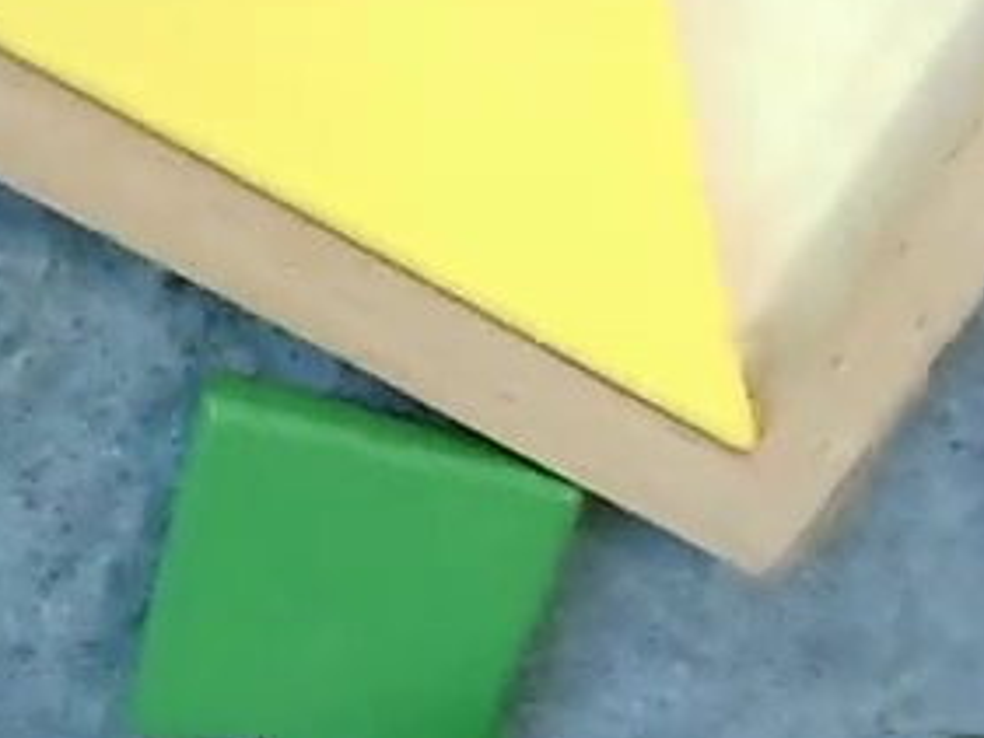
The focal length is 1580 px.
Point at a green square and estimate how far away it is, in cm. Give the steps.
Pixel: (355, 575)
Edge pixels: (164, 549), (532, 638)
Apparent span = sqrt((532 - 164)**2 + (638 - 549)**2) = 379 px
Actual span ~ 3.4 cm
Depth = focal length * actual span / apparent span = 1580 * 3.4 / 379 = 14.2 cm
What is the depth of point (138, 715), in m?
0.146
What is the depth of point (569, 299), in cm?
13.1
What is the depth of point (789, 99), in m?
0.133
